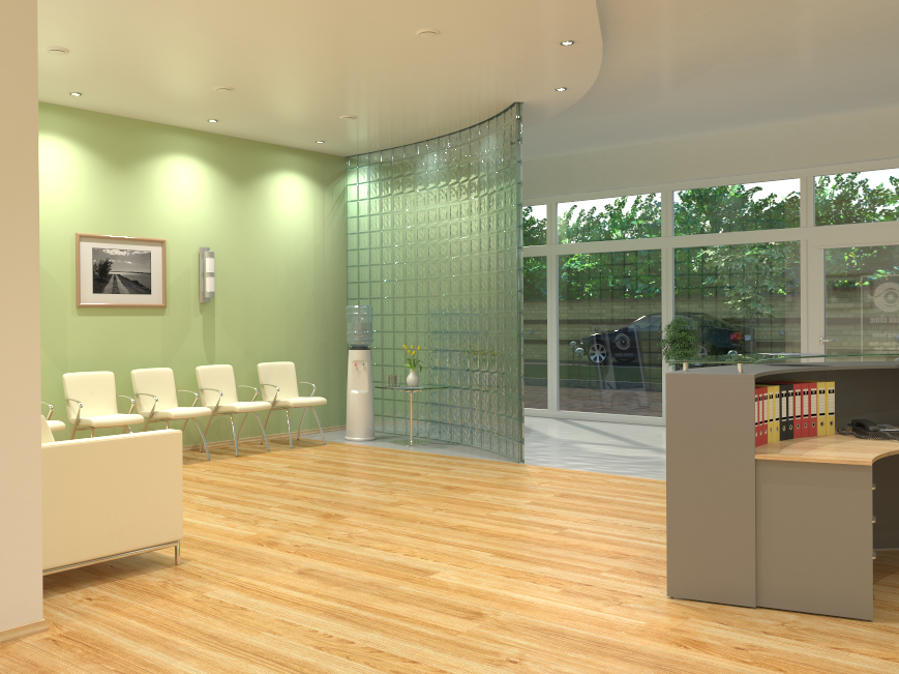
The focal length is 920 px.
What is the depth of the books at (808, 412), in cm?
497.6
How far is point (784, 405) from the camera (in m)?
4.837
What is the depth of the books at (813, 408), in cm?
499.1
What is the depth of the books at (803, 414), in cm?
494.3
